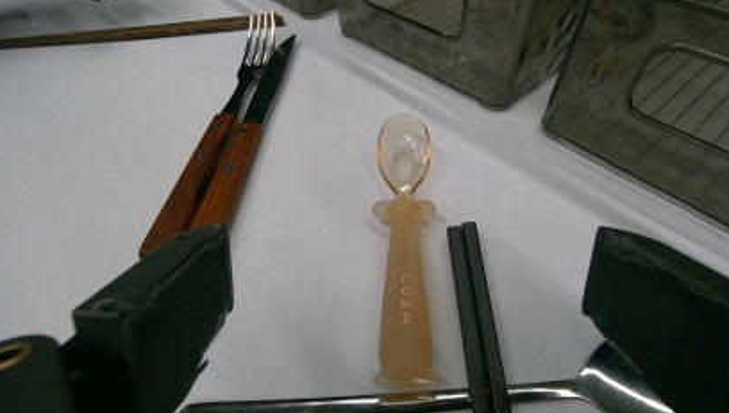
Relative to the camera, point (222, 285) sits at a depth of 3.1 inches.
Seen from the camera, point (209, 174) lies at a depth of 7.6 inches.
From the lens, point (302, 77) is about 10.3 inches away.
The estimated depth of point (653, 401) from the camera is 4.8 inches.
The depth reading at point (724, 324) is 2.4 inches.
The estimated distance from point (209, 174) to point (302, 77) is 4.1 inches.
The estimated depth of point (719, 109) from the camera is 8.3 inches.
